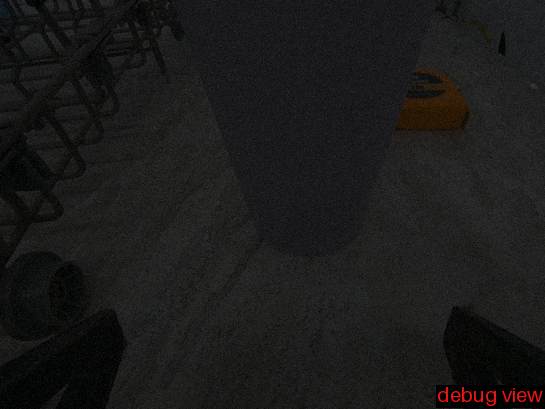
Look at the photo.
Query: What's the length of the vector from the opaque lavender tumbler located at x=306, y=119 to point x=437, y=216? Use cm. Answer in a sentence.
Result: In the real scene, the opaque lavender tumbler located at x=306, y=119 and point x=437, y=216 are separated by 11.3 centimetres, point to point.
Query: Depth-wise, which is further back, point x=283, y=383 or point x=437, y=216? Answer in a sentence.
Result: Of the two, point x=283, y=383 and point x=437, y=216, the farther is point x=437, y=216.
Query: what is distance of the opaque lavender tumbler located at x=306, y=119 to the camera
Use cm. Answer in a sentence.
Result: The opaque lavender tumbler located at x=306, y=119 has a depth from the camera of 10.0 centimetres.
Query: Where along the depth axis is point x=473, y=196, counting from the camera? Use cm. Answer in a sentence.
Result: The z-distance from the camera to point x=473, y=196 is 18.5 centimetres.
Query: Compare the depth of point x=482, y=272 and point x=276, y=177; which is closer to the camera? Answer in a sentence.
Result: Of point x=482, y=272 and point x=276, y=177, nearest the camera position is point x=276, y=177.
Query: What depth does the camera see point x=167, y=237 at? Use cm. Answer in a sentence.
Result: By my estimate, point x=167, y=237 is 18.1 centimetres from the camera.
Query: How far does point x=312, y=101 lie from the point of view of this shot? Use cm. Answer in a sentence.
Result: By my estimate, point x=312, y=101 is 9.5 centimetres from the camera.
